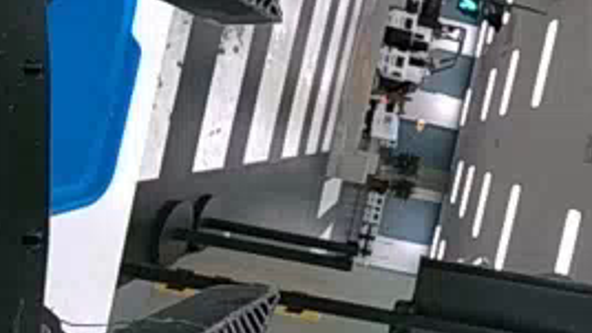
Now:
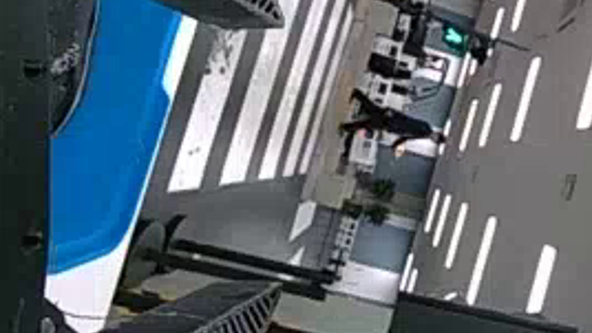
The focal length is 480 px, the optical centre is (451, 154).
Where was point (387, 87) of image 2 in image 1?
[404, 60]
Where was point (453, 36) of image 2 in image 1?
[468, 3]
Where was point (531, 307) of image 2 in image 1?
[557, 271]
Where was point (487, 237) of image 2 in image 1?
[511, 204]
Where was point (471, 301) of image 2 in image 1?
[498, 267]
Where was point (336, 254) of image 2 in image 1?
[365, 229]
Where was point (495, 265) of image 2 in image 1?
[521, 232]
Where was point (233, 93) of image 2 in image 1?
[248, 75]
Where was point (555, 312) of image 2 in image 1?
[582, 275]
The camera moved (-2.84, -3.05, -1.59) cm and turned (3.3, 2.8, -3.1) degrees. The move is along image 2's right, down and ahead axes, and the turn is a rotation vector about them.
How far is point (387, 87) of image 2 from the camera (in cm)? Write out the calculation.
In image 1: (404, 60)
Lens distortion: small
Without the rotation = (404, 60) rotated by (-3.3, -2.8, 3.1) degrees = (385, 85)
Parallax in x = 385 - 387 = -2 px, too small to triangulate
Depth: about 914.2 cm
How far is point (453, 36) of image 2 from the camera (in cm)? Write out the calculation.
In image 1: (468, 3)
Lens distortion: small
Without the rotation = (468, 3) rotated by (-3.3, -2.8, 3.1) degrees = (452, 33)
Parallax in y = 33 - 36 = -3 px, too small to triangulate
Depth: about 698.5 cm
